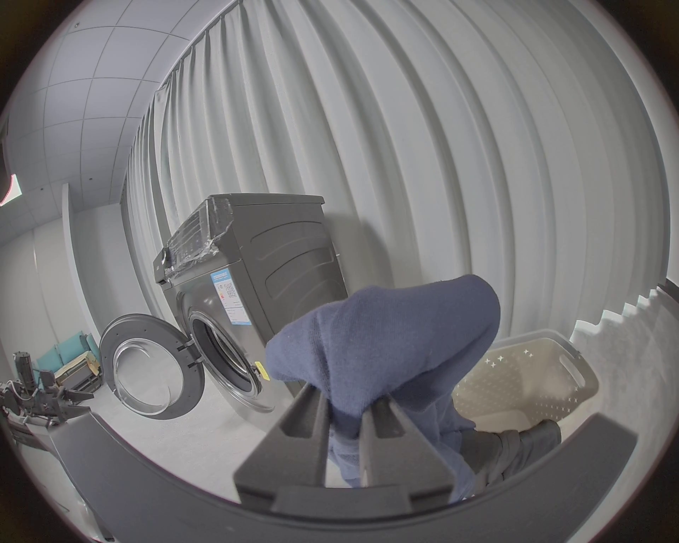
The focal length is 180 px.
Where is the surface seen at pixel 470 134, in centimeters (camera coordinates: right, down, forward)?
(44.3, -46.2, 44.8)

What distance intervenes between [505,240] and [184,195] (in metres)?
1.857

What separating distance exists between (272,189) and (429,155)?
2.227 feet

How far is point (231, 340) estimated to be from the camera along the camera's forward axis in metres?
0.391

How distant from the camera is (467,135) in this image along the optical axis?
18.12 inches

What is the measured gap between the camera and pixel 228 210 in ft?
0.917

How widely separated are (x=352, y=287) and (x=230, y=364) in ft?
1.961

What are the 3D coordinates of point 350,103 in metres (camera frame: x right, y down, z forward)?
(0.041, -0.632, 0.544)

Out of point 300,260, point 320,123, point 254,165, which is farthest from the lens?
point 254,165

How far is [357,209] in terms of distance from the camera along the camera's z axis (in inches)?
29.82

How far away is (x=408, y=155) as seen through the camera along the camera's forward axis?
1.950 ft

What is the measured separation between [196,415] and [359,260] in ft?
4.229

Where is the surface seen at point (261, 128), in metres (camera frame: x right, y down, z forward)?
(-0.368, -0.662, 0.687)

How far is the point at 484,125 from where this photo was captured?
1.399 feet

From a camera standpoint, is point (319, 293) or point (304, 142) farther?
point (304, 142)

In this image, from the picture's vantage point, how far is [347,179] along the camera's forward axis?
0.728 metres

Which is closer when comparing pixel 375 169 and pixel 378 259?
pixel 375 169

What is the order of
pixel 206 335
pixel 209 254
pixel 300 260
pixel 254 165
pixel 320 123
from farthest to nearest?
pixel 254 165, pixel 320 123, pixel 206 335, pixel 300 260, pixel 209 254

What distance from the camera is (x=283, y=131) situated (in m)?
0.717

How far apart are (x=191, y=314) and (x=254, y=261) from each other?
0.341 metres

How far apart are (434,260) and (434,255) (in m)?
0.019

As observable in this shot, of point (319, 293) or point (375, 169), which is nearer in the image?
point (319, 293)

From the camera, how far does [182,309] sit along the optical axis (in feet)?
1.629
